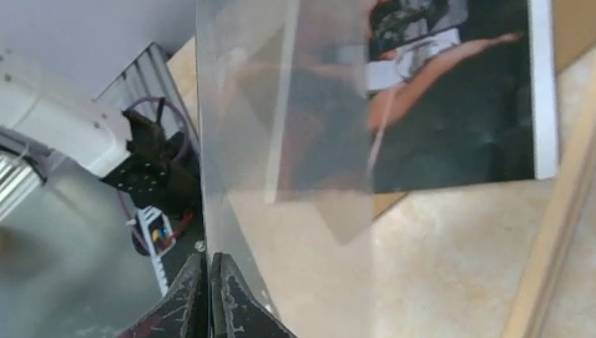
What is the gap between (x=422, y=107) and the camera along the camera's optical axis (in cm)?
56.6

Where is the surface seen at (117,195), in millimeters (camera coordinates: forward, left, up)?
(770, 267, -38)

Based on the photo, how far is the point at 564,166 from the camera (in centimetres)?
47.1

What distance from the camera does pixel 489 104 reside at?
20.90 inches

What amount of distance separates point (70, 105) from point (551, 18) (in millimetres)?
459

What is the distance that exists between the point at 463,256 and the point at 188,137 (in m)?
0.39

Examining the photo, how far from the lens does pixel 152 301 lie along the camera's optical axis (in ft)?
2.15

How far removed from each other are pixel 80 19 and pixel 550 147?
64.8 cm

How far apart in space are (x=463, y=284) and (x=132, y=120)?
377 mm

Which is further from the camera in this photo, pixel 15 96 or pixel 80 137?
pixel 80 137

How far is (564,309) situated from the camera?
1.439 ft

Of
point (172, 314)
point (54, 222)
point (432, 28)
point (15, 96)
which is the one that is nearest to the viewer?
point (172, 314)

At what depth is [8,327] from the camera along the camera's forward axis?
799 mm

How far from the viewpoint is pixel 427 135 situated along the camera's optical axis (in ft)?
1.81

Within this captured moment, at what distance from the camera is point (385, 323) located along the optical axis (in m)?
0.50

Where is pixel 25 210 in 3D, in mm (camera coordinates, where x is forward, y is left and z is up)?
(896, 481, -72)

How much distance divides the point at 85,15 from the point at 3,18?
11.6cm

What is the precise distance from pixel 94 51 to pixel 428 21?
0.52 meters

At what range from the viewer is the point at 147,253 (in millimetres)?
689

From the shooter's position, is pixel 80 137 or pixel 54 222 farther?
pixel 54 222

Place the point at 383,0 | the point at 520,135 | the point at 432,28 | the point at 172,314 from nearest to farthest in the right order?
1. the point at 172,314
2. the point at 520,135
3. the point at 432,28
4. the point at 383,0

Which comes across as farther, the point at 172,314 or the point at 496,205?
the point at 496,205

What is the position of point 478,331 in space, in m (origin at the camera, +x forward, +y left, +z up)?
(0.463, -0.147, -0.135)
